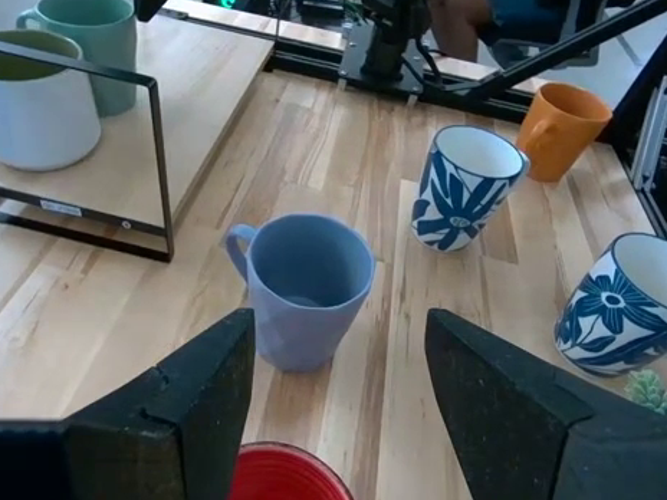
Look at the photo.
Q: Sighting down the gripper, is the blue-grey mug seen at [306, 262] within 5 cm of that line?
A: No
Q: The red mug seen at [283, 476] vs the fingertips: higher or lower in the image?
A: In the image, the red mug seen at [283, 476] appears lower than the fingertips.
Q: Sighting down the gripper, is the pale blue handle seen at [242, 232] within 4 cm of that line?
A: No
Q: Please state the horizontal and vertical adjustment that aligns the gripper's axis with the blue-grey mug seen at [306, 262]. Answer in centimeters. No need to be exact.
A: Go 1 cm to the left and 8 cm down.
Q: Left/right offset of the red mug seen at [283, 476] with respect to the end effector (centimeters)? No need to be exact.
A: It's 2 cm to the left.
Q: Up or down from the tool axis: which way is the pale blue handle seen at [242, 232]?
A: Move down.
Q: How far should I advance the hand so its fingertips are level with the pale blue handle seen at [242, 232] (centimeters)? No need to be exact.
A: I'd say 24 cm.
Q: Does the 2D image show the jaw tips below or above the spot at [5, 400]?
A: In the 2D image, the jaw tips are above the spot at [5, 400].
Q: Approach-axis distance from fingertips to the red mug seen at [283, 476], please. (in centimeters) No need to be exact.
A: I'd say 9 cm.
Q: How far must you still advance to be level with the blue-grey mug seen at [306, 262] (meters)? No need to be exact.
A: 0.25 m along the approach axis.
